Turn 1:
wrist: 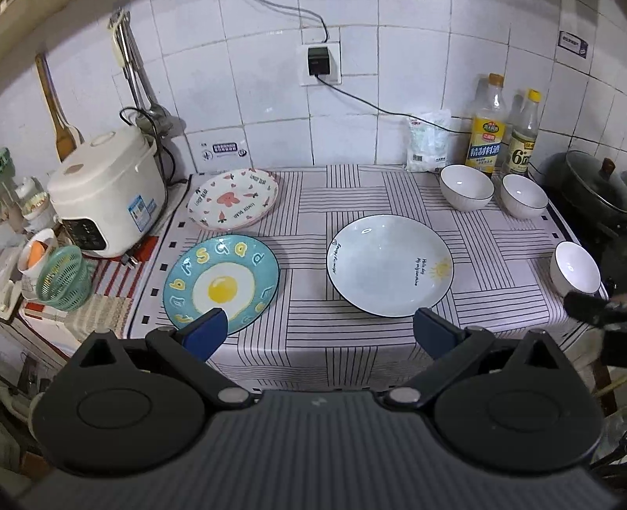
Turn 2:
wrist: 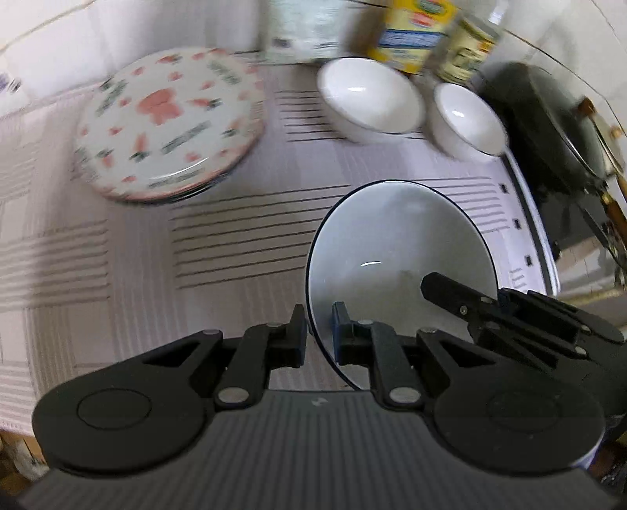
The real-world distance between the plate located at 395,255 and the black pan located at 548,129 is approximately 0.41 m.
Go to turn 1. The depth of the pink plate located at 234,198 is 0.62 m.
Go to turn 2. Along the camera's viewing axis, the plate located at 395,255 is 0.19 m out.
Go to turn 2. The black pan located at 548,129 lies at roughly 0.34 m from the camera.
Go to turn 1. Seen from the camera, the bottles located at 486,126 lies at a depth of 0.52 m.
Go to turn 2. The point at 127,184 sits 0.23 m from the camera.
